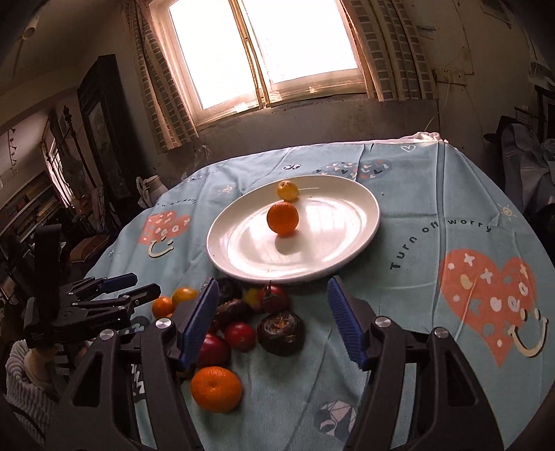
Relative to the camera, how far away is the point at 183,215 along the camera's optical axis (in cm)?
45.9

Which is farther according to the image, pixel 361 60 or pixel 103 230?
pixel 103 230

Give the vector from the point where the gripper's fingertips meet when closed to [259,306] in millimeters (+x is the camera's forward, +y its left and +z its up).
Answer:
(86, 17, -48)

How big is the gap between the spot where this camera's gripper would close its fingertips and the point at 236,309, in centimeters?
8.9

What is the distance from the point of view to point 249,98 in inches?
39.59

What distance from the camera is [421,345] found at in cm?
6.1

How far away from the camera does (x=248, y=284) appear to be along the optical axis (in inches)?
10.00

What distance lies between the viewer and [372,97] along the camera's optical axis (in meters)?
0.75

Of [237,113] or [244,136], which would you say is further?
[244,136]

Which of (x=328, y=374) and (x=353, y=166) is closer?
(x=328, y=374)

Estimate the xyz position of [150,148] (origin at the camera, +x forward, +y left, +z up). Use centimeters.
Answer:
(138.9, 97.5, 61.4)

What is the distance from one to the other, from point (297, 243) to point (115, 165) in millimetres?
1751

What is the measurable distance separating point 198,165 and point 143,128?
2.196ft

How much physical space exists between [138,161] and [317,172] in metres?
1.57

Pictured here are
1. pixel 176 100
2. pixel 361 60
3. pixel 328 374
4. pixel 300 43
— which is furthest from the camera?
pixel 176 100

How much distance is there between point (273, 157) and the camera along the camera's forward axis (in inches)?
25.43

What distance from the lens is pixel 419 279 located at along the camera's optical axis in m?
0.18

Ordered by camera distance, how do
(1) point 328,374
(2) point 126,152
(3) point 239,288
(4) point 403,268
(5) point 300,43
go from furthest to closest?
(2) point 126,152, (5) point 300,43, (3) point 239,288, (4) point 403,268, (1) point 328,374

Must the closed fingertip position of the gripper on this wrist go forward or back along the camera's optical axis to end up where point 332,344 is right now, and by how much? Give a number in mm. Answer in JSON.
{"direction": "forward", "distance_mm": 36}

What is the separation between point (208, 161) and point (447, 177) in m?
1.21

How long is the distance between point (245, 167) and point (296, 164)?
181 mm

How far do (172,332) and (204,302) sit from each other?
0.03 m

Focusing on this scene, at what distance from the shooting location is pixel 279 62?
0.86m

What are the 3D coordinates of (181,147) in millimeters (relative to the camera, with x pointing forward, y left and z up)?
(1325, 656, 555)

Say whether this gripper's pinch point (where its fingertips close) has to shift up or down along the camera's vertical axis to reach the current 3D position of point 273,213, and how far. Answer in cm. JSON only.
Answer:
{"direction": "up", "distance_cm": 5.5}

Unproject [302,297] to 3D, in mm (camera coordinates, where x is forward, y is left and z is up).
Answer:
(221, -31, -77)

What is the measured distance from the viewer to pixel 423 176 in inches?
12.35
